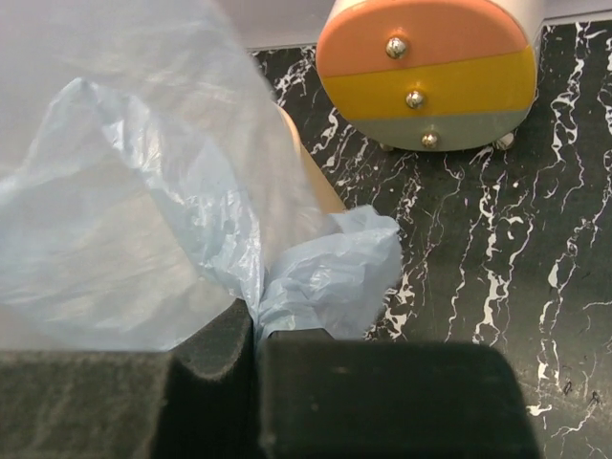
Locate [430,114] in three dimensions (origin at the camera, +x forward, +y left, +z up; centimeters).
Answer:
(49.4, -14.6, 13.5)

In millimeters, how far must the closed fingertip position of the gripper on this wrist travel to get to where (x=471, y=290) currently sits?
396

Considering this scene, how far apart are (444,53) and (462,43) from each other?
1.9 centimetres

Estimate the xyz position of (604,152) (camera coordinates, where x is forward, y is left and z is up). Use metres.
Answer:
(0.484, -0.342, 0.088)

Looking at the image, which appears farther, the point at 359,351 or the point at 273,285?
the point at 273,285

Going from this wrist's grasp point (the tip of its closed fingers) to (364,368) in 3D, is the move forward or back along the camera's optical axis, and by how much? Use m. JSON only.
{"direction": "back", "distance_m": 0.116}

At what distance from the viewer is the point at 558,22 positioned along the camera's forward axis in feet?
1.93

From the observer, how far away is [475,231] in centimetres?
51.2

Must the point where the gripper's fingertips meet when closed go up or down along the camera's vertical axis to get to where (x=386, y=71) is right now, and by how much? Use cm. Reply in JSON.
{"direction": "up", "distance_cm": 19.0}

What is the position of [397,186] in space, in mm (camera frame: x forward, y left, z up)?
(589, -128, 60)

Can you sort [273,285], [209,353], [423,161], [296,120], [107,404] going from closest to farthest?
[107,404]
[209,353]
[273,285]
[423,161]
[296,120]

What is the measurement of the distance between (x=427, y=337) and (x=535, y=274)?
13.6cm

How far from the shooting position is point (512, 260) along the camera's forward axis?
47.9 centimetres

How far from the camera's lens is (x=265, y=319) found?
0.10 m

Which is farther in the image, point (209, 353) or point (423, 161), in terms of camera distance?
point (423, 161)

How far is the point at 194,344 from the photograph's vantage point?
0.08m

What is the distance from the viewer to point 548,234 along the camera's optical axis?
47.3 cm

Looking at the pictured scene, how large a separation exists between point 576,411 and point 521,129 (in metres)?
0.34

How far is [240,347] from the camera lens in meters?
0.08

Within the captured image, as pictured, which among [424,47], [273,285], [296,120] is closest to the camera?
[273,285]

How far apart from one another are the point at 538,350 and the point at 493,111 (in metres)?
0.26

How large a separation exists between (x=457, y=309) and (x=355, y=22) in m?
0.33

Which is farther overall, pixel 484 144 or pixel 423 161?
pixel 423 161

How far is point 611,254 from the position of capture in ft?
1.43

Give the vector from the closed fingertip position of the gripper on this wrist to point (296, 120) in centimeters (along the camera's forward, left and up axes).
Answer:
(59.4, 0.3, 21.3)

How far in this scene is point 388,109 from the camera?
1.663 ft

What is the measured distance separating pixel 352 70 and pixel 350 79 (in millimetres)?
15
